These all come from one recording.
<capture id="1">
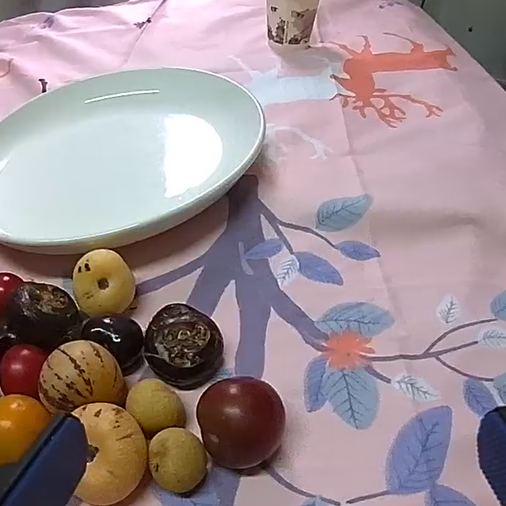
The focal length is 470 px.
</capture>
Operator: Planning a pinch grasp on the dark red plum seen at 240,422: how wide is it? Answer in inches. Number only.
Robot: 1.5
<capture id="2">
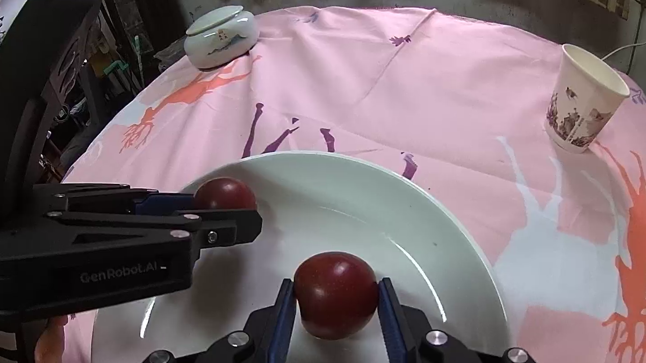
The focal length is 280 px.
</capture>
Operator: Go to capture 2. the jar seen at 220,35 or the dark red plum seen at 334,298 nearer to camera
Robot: dark red plum
